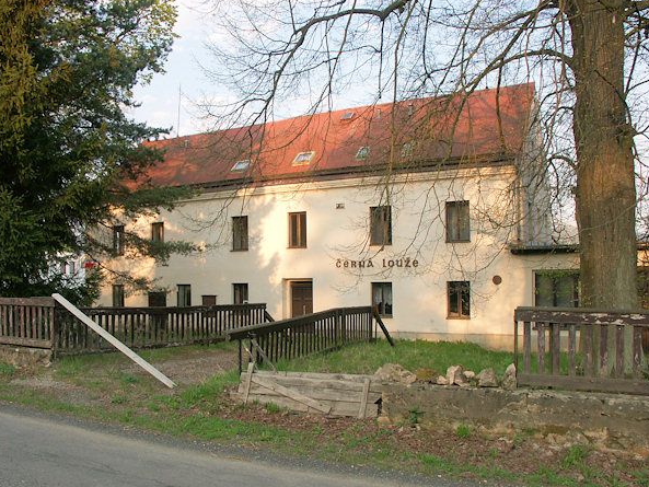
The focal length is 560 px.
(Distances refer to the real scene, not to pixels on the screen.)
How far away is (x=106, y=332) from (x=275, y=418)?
16.4ft

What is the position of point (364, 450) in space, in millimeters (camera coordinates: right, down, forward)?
(449, 2291, 6240)

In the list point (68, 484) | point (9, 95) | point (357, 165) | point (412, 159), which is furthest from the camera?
point (357, 165)

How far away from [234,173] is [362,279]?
7554mm

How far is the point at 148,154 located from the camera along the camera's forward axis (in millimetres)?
19441

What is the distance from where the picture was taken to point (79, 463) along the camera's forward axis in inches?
223

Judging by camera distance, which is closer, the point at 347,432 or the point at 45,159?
the point at 347,432

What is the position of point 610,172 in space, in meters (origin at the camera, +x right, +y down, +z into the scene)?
(3.96, -0.99, 7.80)

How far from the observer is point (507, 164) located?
35.1 feet

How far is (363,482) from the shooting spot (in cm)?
532

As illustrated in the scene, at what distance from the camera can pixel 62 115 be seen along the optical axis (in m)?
15.4

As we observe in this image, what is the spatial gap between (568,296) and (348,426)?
561 inches

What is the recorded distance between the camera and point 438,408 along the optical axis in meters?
6.68

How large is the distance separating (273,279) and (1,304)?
12.7 meters

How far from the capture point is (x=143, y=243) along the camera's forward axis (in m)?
20.3

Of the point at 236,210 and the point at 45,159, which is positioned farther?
the point at 236,210

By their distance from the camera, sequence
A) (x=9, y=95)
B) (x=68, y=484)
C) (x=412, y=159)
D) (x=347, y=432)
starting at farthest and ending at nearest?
(x=9, y=95) > (x=412, y=159) > (x=347, y=432) > (x=68, y=484)

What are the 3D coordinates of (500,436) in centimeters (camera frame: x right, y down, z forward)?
(197, 215, 630)

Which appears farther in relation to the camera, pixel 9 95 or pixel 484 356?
pixel 484 356

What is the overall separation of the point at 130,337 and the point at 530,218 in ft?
29.1

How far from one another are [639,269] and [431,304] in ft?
25.2

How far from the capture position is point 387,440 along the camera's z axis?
647 centimetres

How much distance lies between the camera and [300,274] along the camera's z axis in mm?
23362
